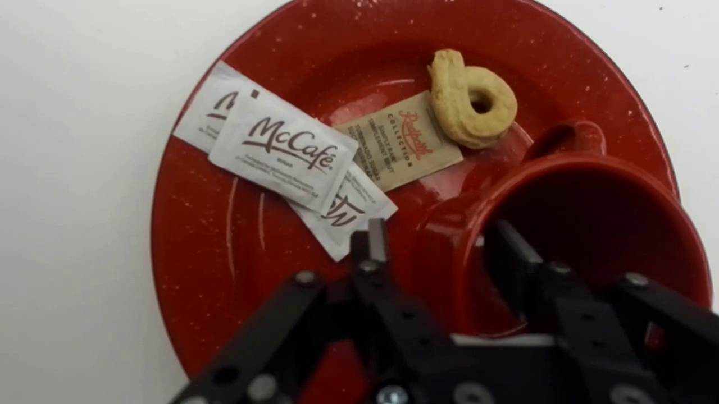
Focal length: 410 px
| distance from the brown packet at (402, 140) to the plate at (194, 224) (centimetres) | 11.6 |
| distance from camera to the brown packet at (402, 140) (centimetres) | 22.5 |
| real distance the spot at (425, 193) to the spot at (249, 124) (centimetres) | 10.0 |
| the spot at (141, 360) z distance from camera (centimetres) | 21.1 |
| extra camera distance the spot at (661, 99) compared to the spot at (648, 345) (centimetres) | 12.5 |
